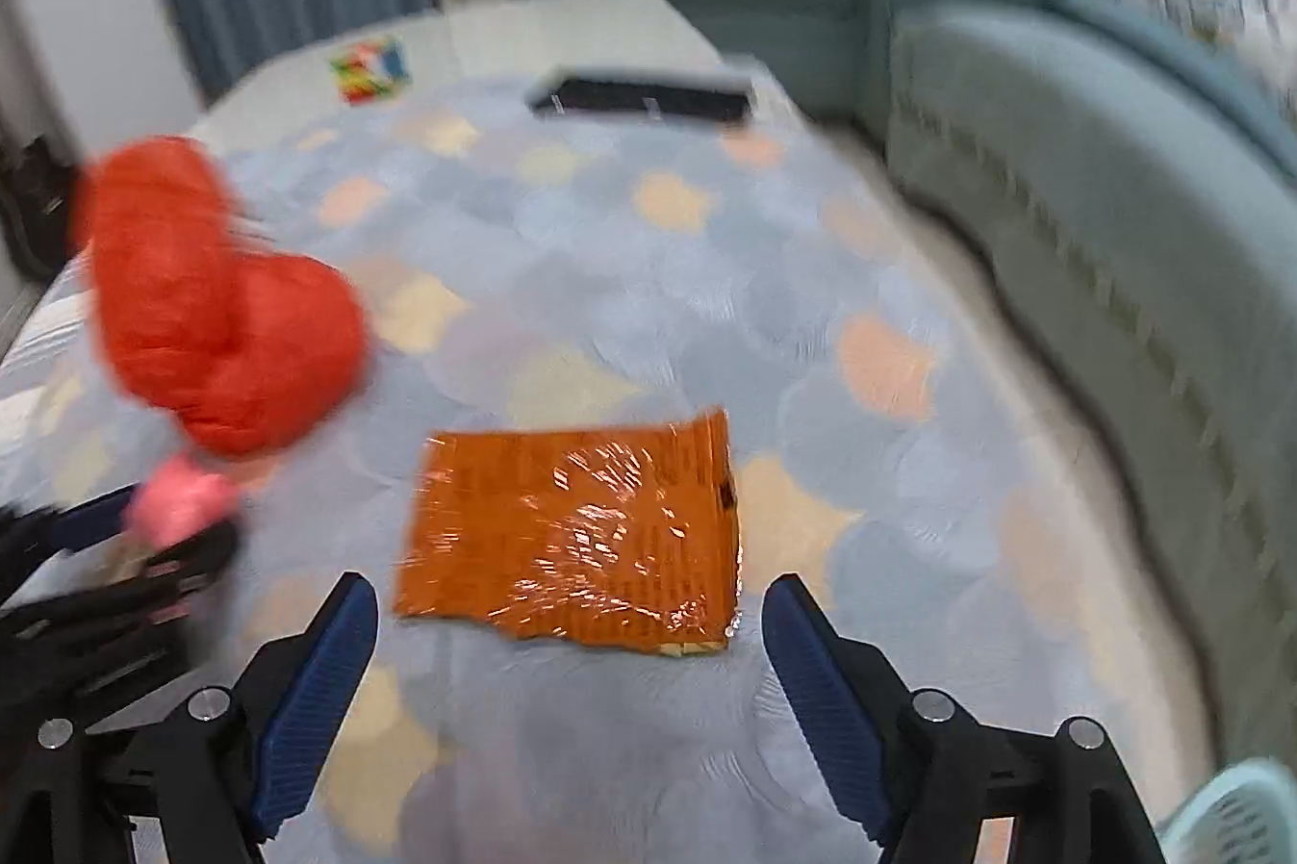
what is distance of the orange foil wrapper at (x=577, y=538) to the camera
18.5 centimetres
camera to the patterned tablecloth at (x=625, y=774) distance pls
14.3 centimetres
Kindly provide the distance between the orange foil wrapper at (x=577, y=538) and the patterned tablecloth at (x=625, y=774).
7.4 centimetres
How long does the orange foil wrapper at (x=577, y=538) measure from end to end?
10.8 centimetres
